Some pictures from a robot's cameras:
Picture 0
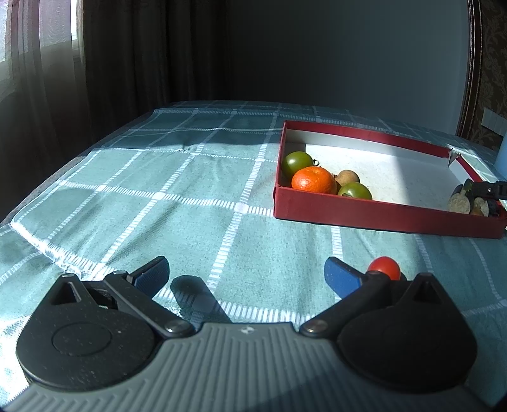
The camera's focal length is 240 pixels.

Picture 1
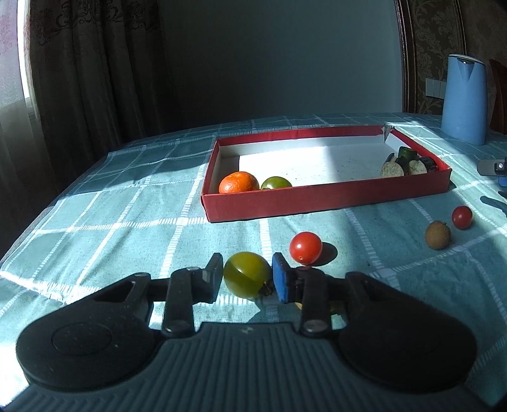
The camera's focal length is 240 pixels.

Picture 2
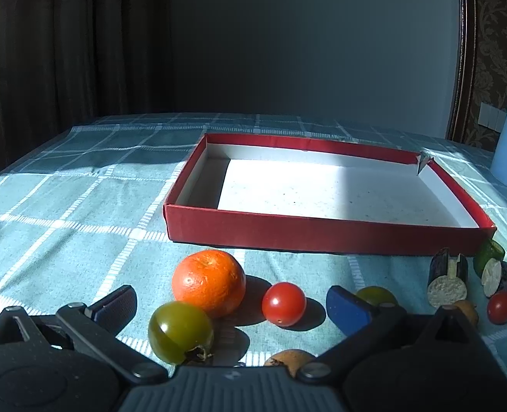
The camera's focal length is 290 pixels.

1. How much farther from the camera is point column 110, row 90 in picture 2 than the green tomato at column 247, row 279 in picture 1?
72.7 cm.
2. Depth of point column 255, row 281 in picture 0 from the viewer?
15.8 cm.
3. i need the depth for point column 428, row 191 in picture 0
24.9 cm.
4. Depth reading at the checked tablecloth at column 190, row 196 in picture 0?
24.1 cm.
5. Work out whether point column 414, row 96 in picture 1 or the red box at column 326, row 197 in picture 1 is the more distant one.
Point column 414, row 96 in picture 1.
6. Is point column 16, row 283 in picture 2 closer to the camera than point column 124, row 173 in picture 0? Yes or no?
Yes.
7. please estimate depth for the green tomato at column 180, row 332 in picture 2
12.3 cm.
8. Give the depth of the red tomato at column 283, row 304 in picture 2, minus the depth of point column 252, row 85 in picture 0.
-103.1 cm.
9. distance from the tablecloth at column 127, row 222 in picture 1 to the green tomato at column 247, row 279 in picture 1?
19.3 cm.
